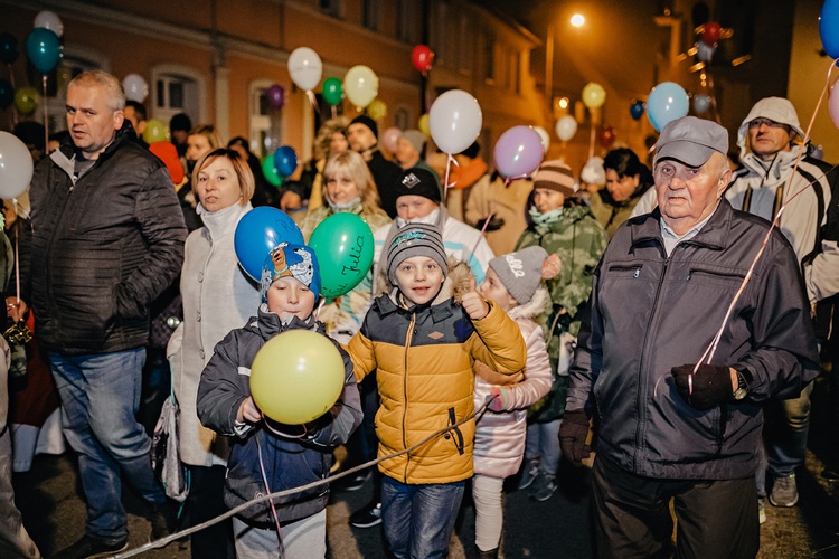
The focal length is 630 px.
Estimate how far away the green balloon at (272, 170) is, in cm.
782.8
